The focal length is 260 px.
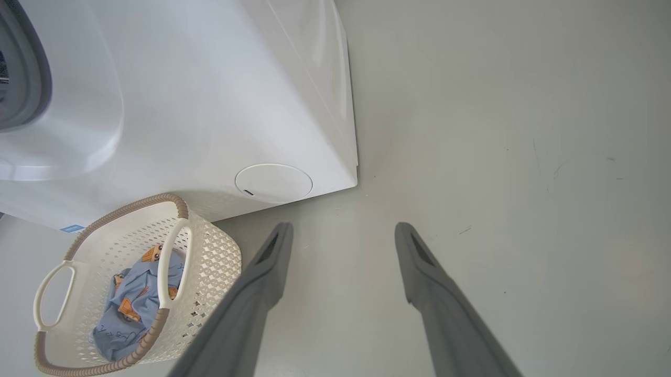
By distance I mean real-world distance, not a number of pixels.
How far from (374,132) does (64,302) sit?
1.853 feet

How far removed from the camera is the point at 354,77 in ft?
1.685

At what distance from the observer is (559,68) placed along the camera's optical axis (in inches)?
13.79

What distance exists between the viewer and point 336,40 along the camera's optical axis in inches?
17.74

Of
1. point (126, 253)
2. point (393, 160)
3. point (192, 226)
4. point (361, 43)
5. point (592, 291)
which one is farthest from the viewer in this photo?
point (361, 43)

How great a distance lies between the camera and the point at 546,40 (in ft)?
1.235

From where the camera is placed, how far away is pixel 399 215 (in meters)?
0.356

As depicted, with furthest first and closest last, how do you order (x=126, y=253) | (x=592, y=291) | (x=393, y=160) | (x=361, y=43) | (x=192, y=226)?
(x=361, y=43)
(x=126, y=253)
(x=393, y=160)
(x=192, y=226)
(x=592, y=291)

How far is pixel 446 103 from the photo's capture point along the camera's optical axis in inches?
15.77

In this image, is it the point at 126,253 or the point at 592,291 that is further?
the point at 126,253

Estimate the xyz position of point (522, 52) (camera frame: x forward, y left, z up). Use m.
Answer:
(0.385, -0.291, 0.207)

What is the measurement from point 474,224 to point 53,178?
55.4 centimetres

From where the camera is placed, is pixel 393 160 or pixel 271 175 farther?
pixel 393 160

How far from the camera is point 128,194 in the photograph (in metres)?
0.371

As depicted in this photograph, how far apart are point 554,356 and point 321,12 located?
511mm

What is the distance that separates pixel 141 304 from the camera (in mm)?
389

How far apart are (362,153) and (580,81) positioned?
0.315 m

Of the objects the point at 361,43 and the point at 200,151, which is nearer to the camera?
the point at 200,151

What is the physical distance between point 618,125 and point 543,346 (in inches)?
10.80

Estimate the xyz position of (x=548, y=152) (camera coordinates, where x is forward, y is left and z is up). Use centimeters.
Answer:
(31.3, -26.9, 4.2)

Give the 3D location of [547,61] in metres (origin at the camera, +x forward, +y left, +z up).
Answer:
(0.362, -0.313, 0.183)

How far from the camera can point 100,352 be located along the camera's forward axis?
0.347 meters

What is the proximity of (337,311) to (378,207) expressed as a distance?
15.3 centimetres
